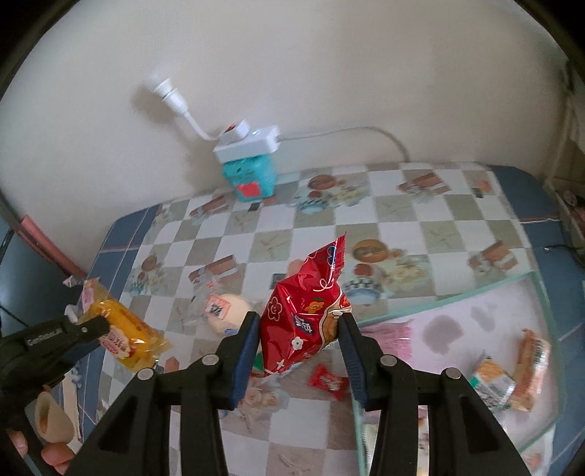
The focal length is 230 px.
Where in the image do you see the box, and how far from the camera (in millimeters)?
[251,179], 377 millimeters

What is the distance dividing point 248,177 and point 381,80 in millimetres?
290

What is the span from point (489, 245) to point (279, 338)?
34.4cm

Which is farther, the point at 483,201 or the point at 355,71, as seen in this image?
the point at 483,201

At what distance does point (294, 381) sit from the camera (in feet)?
0.767

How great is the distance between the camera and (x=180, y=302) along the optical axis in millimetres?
334

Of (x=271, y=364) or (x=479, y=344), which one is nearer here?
(x=271, y=364)

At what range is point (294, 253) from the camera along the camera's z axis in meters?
0.332

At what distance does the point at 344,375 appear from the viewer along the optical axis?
0.738 feet

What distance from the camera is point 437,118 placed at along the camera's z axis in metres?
0.298

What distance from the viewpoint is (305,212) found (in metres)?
0.375

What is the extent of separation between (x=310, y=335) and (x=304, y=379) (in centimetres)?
16.7

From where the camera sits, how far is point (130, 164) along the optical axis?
42.4 centimetres

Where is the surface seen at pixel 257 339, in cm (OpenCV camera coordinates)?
(-1.9, 3.9, 10.1)

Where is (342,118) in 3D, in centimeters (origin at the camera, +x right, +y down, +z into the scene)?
(8.1, -24.6, 33.9)

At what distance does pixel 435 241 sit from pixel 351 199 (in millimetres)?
157

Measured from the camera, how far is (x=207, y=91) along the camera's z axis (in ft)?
0.967

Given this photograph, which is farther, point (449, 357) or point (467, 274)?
point (467, 274)
